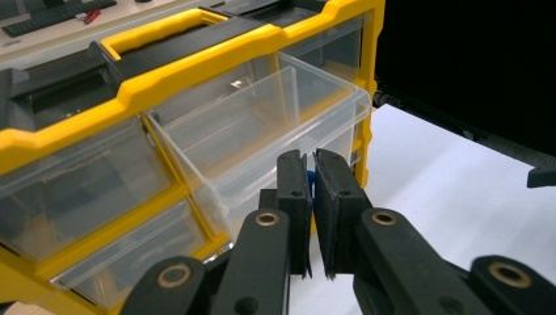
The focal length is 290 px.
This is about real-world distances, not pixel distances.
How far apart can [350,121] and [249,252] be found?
135 millimetres

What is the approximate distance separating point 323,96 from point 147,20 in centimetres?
117.7

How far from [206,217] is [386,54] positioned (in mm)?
1235

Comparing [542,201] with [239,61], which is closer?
[239,61]

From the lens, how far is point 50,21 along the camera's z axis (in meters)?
1.19

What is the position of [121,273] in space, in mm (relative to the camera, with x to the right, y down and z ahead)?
(-147, 108, 264)

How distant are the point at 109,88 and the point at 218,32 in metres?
0.10

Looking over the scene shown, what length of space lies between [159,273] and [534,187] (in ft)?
1.36

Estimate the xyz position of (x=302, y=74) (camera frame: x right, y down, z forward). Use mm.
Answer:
(19, -66, 227)

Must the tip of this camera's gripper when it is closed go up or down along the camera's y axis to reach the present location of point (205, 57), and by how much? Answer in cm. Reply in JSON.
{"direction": "up", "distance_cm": 8.0}

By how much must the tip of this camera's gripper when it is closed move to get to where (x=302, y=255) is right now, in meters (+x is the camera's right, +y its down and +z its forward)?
(-0.003, 0.020, -0.033)

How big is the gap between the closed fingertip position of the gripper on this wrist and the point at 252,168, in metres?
0.04

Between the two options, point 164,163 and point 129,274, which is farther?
point 129,274

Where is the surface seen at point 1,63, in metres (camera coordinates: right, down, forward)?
(-0.932, -0.316, 0.956)

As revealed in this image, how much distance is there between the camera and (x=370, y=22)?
0.960 feet

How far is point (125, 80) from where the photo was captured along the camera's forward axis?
193 millimetres

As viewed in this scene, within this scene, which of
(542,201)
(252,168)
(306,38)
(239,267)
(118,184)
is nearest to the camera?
(239,267)

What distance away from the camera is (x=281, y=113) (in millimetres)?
248

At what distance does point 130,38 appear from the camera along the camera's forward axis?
0.28 meters

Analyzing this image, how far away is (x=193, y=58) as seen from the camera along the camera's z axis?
20.5cm

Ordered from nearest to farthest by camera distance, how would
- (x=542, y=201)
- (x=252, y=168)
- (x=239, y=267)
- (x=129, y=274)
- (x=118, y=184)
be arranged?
(x=239, y=267) → (x=252, y=168) → (x=118, y=184) → (x=129, y=274) → (x=542, y=201)

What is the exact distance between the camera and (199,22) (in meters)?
0.31

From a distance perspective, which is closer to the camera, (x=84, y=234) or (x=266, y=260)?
(x=266, y=260)

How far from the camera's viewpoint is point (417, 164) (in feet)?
1.68

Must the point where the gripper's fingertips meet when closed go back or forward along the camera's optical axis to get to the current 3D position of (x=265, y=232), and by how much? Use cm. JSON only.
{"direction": "back", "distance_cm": 4.7}

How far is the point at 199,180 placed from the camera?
14.8 cm

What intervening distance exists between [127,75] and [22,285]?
165 millimetres
